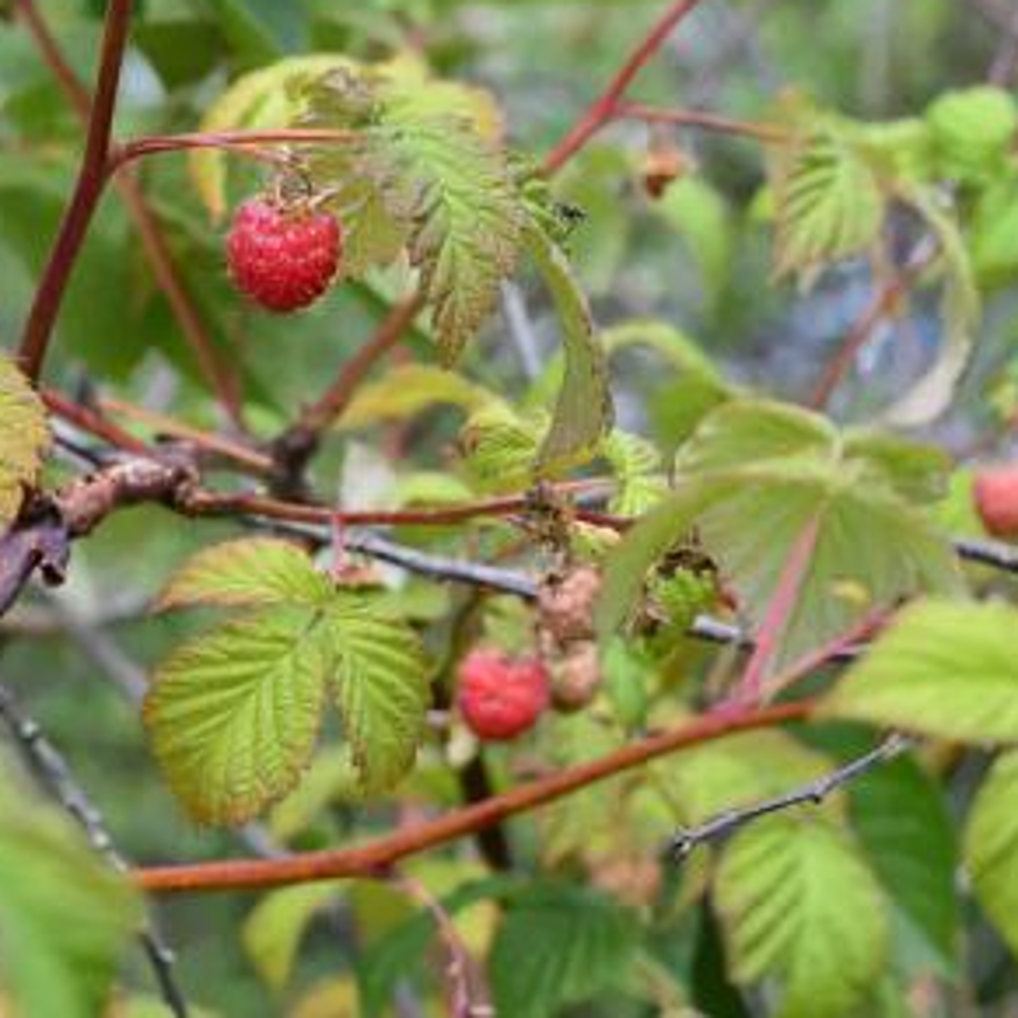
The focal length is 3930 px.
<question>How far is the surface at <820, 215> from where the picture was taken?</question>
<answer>66.4 cm</answer>
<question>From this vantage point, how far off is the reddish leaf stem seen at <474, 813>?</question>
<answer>53.1 cm</answer>
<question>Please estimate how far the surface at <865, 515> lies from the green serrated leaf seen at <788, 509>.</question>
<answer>1.0 cm</answer>
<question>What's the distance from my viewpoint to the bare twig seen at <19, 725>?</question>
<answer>60.6 cm</answer>
